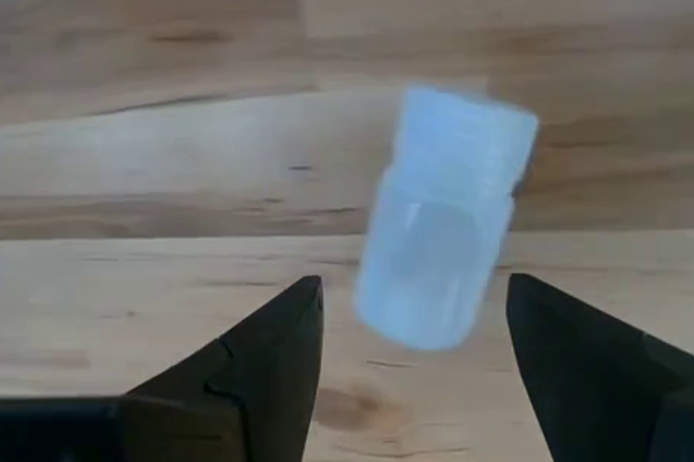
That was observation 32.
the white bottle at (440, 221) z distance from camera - 117 mm.
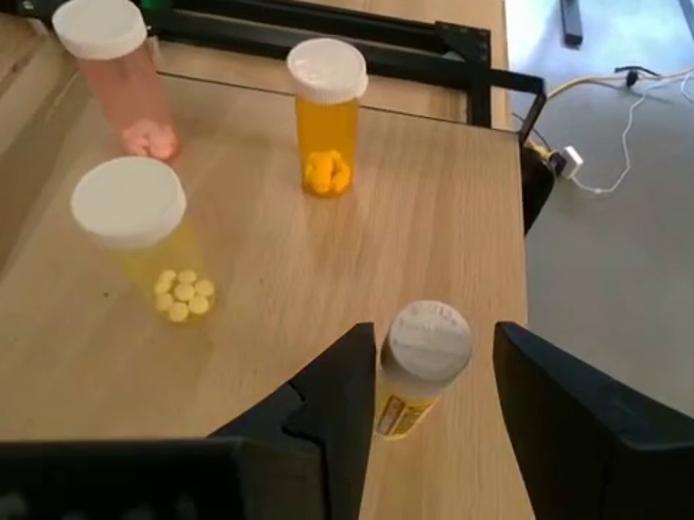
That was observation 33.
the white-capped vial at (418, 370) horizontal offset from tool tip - Left: 6 mm.
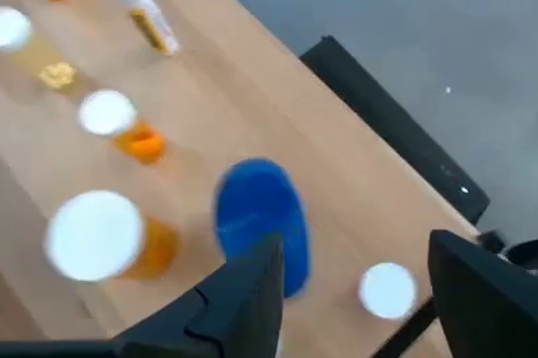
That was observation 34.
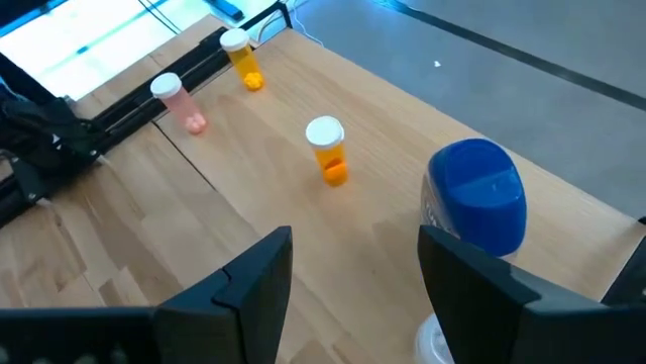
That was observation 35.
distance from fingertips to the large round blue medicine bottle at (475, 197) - 81 mm.
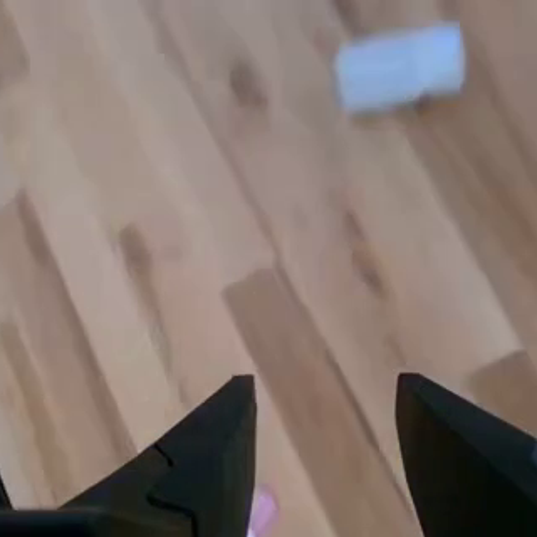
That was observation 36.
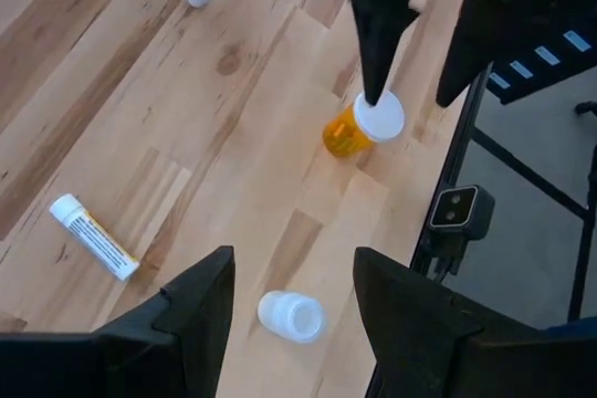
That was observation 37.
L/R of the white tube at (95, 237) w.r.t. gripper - Left.
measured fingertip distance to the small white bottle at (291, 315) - 147 mm.
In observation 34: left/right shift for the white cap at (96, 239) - Left: 121 mm.
